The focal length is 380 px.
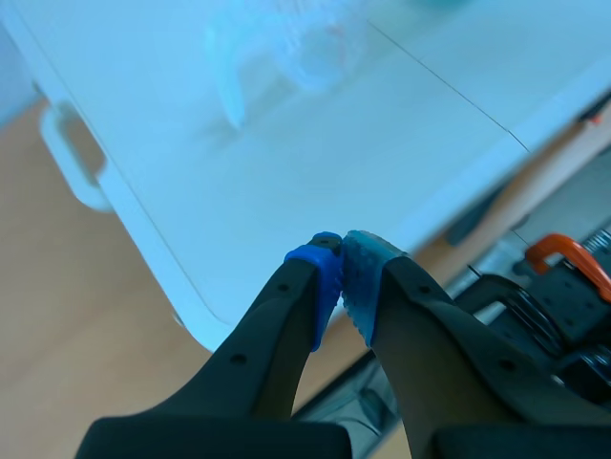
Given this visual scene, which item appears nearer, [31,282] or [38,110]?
[31,282]

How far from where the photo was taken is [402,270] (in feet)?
0.331

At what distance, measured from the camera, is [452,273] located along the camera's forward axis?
474 mm

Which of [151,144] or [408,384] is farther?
[151,144]

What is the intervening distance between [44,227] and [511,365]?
2.283 ft

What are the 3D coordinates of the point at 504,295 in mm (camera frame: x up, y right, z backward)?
(-66, 222, -422)

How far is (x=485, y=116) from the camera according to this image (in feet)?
0.898

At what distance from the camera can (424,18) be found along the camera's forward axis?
1.017 ft

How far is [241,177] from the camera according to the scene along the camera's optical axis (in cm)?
29.1

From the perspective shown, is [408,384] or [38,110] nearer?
[408,384]

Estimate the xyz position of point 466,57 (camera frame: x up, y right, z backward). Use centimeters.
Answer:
(14.0, 12.3, -29.2)

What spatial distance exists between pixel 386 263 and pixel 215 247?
19.3 cm

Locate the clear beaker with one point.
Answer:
[295, 48]

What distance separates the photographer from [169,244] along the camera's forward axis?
0.281 metres

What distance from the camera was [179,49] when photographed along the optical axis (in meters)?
0.347

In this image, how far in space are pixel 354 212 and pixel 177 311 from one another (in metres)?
0.142

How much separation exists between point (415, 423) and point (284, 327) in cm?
4.0

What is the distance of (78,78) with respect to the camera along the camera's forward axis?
1.168 ft

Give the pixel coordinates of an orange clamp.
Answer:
(576, 253)
